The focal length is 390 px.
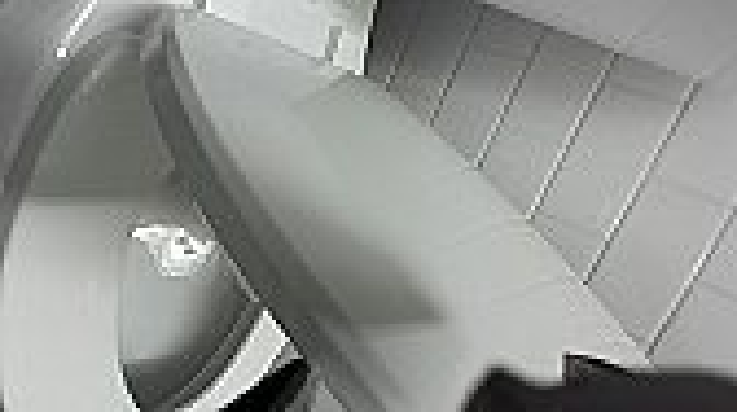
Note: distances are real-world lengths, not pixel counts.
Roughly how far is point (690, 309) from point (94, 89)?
1.863ft

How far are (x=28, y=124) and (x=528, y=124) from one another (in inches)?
20.41

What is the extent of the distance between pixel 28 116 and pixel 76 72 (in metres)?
0.034

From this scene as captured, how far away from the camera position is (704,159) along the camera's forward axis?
1.456ft

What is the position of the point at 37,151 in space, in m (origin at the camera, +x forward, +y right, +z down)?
(0.207, -0.172, -0.035)

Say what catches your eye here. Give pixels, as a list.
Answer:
- lid (361, 208)

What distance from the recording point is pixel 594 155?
488 millimetres

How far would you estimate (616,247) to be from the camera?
45.2 cm

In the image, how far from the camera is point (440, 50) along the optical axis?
0.582m

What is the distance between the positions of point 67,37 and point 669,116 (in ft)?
1.882

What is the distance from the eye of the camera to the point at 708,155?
442mm

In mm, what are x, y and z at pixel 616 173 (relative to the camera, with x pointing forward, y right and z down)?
(476, 306, -53)

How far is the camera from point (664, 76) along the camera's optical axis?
0.458 metres

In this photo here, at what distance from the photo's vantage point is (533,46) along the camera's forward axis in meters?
0.519

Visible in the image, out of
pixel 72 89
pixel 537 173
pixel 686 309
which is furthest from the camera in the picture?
pixel 537 173

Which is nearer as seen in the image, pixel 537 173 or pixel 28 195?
pixel 28 195

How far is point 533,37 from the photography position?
0.515 meters

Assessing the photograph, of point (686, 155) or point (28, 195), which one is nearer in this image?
point (28, 195)
